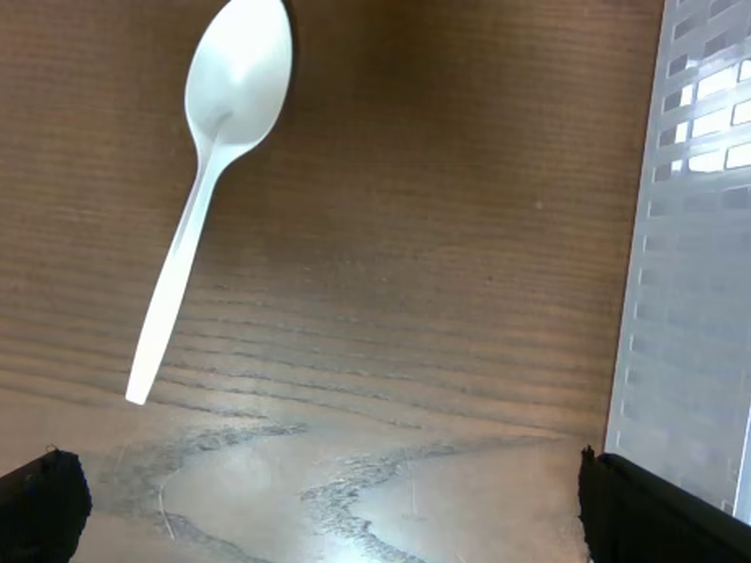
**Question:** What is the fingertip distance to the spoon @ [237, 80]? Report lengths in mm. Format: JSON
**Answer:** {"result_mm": 164}

